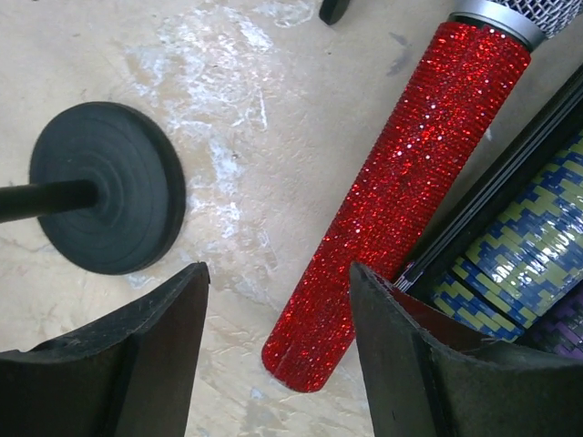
is the gripper right of the black round-based microphone stand at <104, 193>
a) No
b) Yes
=> b
tcp to the red-glitter microphone at <472, 66> along the approach axis, how far
a) 6 centimeters
b) 11 centimeters
=> a
The black round-based microphone stand at <104, 193>: how far in front of the fingers, along the direction the hand points?
a) 9 centimeters
b) 19 centimeters
=> a
Tell me the sideways offset of the red-glitter microphone at <472, 66> relative to the end effector.
a) left: 8 centimeters
b) right: 8 centimeters
=> b
